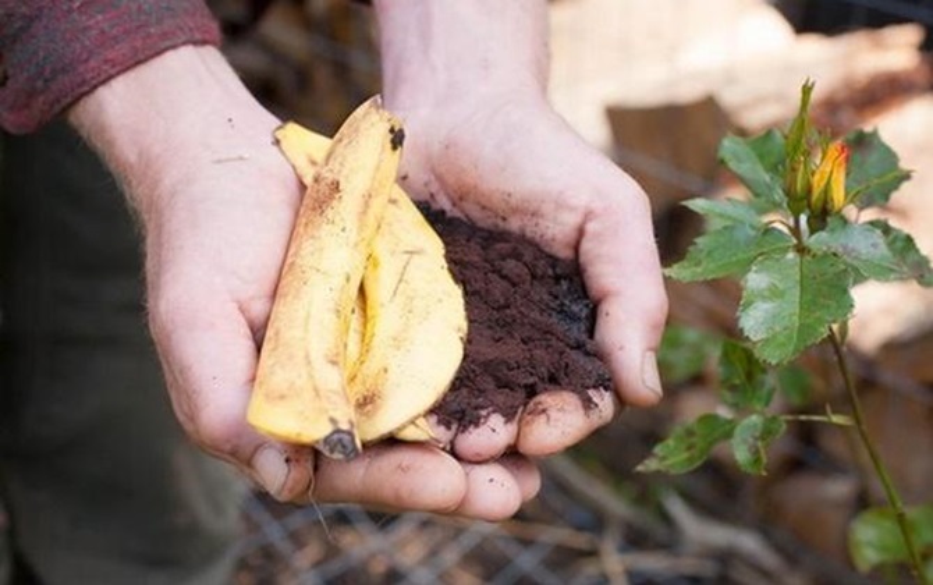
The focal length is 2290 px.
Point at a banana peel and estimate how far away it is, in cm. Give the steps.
Pixel: (325, 289)
Edge pixels: (291, 442), (372, 99)
Size in the image = √((372 - 291)² + (442 - 99)²) = 352 px
Real size ≈ 13.5 cm
Distance = focal length · real size / size in the image = 2290 · 13.5 / 352 = 87.8 cm
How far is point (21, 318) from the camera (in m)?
1.30
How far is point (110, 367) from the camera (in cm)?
131.7
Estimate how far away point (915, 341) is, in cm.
126.8
